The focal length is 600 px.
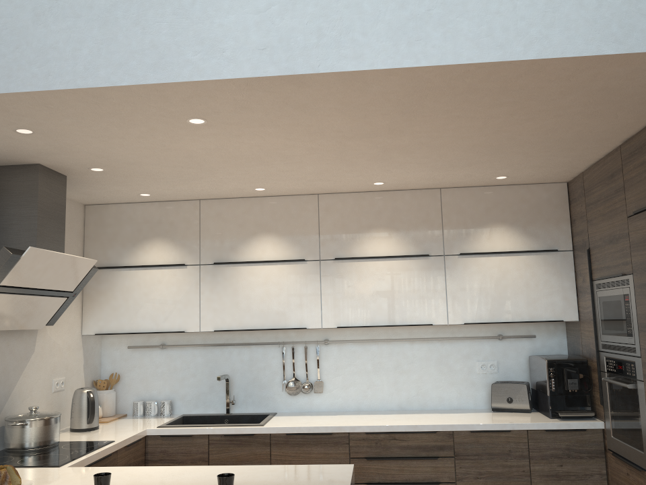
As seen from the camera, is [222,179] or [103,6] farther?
[222,179]

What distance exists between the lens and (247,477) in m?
2.57

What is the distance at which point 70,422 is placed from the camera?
3.86 m

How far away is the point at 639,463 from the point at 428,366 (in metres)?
1.52

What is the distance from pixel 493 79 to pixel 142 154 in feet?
5.99

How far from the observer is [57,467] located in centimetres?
287

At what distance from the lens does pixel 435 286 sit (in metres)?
4.08

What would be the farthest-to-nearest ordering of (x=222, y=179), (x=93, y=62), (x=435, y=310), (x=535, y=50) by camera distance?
(x=435, y=310) > (x=222, y=179) > (x=93, y=62) > (x=535, y=50)

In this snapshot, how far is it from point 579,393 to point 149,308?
2.94 meters

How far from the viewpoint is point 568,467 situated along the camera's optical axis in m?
3.61

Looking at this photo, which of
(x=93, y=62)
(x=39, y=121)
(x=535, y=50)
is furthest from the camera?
(x=39, y=121)

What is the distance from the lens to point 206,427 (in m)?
3.85

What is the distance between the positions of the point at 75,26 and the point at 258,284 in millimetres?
2275

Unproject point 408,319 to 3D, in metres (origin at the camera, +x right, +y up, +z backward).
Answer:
(0.58, -0.53, -4.07)

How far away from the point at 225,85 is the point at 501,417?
2808mm

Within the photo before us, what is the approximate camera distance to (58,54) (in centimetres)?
227

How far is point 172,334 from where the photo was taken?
4538 mm

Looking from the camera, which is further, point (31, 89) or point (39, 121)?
point (39, 121)

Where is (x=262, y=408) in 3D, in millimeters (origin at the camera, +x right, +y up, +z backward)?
(-443, -1220, -4403)

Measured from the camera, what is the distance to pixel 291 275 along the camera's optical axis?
13.7 feet

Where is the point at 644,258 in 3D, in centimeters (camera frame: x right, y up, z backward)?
(160, -8, -296)

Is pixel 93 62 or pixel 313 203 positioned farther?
pixel 313 203

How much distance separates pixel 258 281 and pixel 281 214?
500mm
